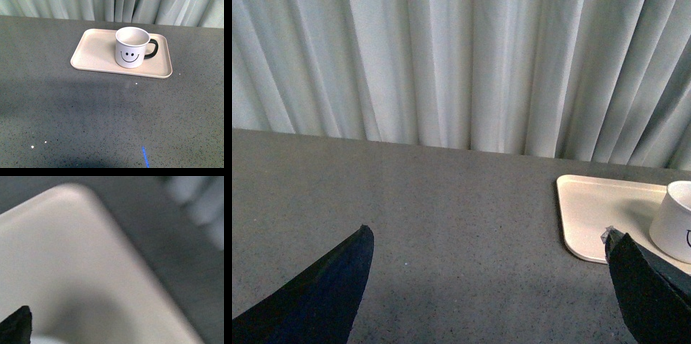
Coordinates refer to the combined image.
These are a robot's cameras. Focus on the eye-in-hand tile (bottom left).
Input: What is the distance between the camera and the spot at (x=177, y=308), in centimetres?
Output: I'd estimate 30.8 centimetres.
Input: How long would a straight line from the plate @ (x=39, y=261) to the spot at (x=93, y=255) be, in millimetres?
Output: I'd say 56 millimetres.
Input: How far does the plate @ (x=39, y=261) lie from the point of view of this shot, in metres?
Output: Maybe 0.311 metres.
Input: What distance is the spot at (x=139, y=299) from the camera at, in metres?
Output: About 0.311 metres.
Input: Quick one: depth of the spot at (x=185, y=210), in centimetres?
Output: 36.1 centimetres or so.
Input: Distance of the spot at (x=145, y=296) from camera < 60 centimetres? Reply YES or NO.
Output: YES
